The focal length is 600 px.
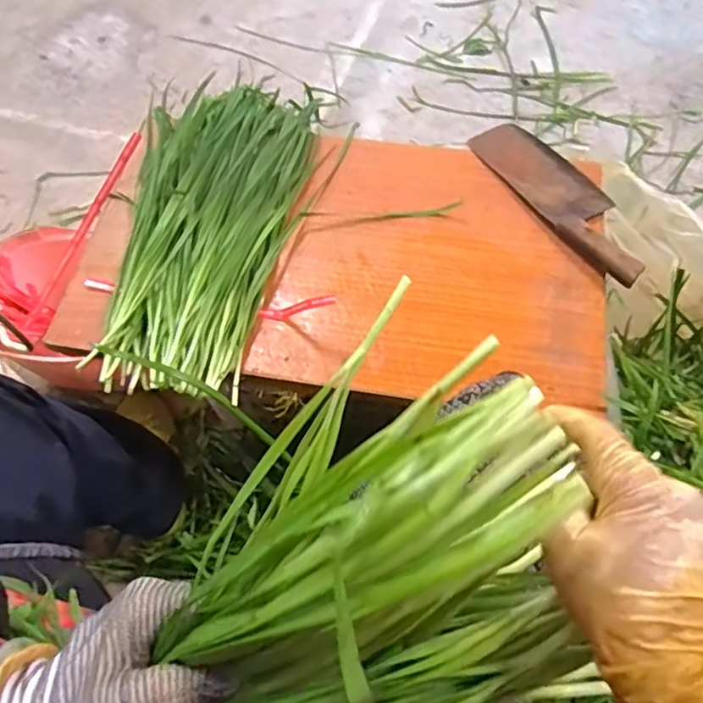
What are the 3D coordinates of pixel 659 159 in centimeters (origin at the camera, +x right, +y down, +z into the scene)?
(61.6, -38.4, 119.7)

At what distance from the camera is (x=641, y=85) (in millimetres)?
1282

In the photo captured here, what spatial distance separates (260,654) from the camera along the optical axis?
28.8 centimetres

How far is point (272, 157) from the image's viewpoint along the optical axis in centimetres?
75.2

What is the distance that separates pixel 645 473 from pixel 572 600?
6.8 centimetres

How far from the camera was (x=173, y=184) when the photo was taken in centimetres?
71.5

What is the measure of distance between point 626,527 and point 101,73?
1417 millimetres

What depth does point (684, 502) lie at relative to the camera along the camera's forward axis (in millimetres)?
275

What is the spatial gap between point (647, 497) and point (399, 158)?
0.610 m

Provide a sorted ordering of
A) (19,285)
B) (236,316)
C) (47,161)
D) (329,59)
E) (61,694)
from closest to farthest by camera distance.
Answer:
(61,694) → (236,316) → (19,285) → (47,161) → (329,59)

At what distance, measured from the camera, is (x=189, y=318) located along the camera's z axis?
2.050 ft

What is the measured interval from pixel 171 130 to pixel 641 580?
70.9 cm

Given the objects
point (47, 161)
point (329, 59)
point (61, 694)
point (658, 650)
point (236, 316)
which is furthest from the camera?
point (329, 59)

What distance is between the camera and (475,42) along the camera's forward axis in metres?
1.370

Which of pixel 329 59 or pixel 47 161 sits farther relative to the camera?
pixel 329 59

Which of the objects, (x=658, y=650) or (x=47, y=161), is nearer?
(x=658, y=650)

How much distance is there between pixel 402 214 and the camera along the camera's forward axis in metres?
0.742

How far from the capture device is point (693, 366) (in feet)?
2.904

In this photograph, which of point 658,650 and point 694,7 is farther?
point 694,7

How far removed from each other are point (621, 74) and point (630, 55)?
81mm

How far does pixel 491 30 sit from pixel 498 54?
8.4cm

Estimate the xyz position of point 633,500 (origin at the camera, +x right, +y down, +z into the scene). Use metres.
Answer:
(0.131, 0.069, 0.277)

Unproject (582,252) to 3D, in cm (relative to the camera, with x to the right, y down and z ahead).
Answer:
(26.8, -11.5, 69.6)
